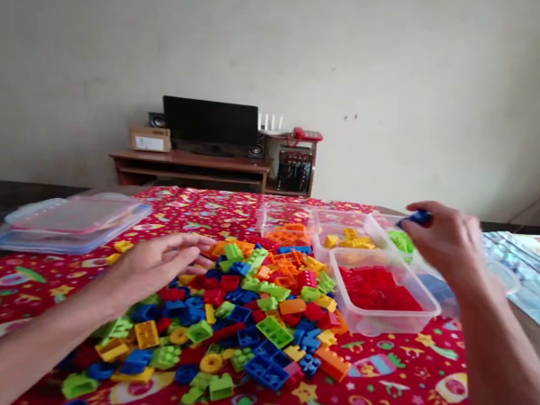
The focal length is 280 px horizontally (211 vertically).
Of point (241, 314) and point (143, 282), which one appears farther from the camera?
point (241, 314)

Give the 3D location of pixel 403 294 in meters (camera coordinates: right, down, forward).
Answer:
(0.193, 0.176, 0.367)

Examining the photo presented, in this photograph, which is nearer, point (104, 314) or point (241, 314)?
point (104, 314)

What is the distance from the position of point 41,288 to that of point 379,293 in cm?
45.9

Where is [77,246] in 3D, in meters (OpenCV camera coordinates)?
(-0.304, 0.098, 0.498)

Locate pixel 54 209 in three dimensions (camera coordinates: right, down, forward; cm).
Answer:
(-37.0, 2.2, 55.8)

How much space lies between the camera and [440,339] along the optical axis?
31.4 centimetres

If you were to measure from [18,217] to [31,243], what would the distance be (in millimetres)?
77

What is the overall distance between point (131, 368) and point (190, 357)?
0.050 m

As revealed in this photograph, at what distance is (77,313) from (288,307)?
20.1 cm

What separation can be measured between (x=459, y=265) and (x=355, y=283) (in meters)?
0.205

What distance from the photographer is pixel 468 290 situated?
21.3 centimetres

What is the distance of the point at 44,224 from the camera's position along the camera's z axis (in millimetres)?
512

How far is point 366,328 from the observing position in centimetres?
32.8

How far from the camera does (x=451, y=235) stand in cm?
24.8

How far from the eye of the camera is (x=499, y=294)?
8.26 inches

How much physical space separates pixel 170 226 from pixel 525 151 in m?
2.427

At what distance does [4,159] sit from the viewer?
87.81 inches

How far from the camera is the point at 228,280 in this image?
1.180ft

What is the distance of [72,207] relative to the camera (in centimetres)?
57.6
